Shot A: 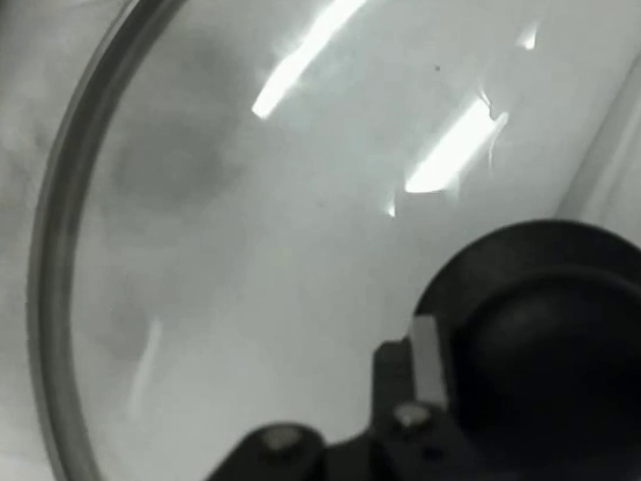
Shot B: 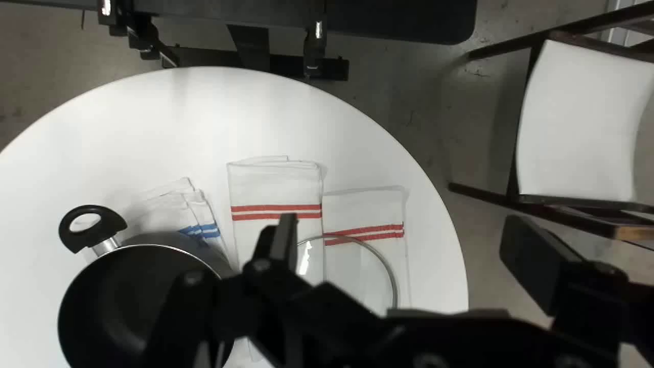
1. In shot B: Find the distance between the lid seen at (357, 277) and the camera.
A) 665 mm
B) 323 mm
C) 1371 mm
A
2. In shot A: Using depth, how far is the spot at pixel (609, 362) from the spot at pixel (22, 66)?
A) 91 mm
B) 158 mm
B
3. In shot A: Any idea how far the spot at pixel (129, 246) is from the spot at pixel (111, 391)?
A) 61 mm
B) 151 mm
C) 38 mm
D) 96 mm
C
